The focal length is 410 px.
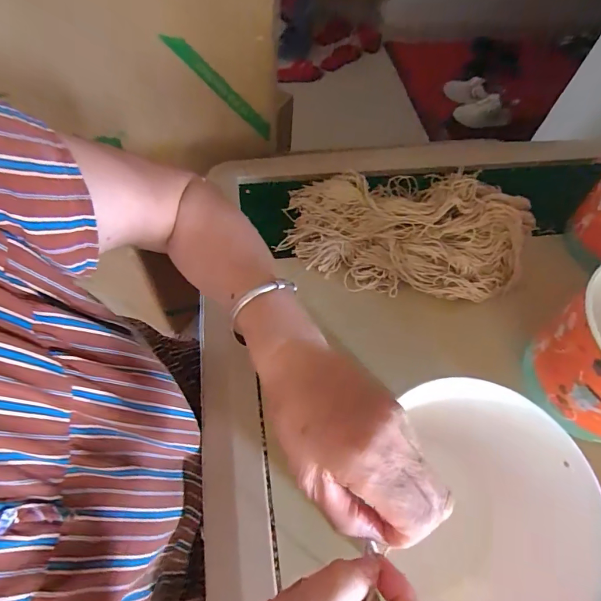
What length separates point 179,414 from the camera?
0.37 metres

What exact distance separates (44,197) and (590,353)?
16.99 inches

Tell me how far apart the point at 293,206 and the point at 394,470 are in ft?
1.35

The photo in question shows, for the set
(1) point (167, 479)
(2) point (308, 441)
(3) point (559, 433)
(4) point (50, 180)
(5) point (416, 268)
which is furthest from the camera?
(5) point (416, 268)

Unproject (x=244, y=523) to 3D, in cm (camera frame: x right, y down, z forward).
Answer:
(-5.1, 20.4, 37.0)

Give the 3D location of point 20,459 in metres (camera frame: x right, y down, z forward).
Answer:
(-0.163, 0.093, 0.236)

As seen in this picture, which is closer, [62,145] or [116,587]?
[62,145]

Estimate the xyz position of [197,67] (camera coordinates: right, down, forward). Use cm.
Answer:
(-14.3, -32.5, 56.5)

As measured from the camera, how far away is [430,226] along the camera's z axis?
49.7cm

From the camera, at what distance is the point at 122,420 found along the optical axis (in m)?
0.30

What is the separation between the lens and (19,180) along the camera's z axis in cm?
23.7

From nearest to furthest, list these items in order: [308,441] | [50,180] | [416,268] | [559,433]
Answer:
[308,441] → [50,180] → [559,433] → [416,268]

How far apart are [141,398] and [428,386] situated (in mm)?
224

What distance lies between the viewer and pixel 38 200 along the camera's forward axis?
0.809 feet

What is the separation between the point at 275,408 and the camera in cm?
24.8

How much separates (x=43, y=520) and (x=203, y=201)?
249 millimetres

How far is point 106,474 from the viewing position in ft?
0.98

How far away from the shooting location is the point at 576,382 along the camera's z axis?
368 mm

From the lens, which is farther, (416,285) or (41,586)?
(416,285)

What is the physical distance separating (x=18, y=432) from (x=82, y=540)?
10.1 cm

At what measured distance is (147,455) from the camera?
34.8 cm

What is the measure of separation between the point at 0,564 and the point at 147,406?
4.99 inches

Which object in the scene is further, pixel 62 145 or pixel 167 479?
pixel 167 479
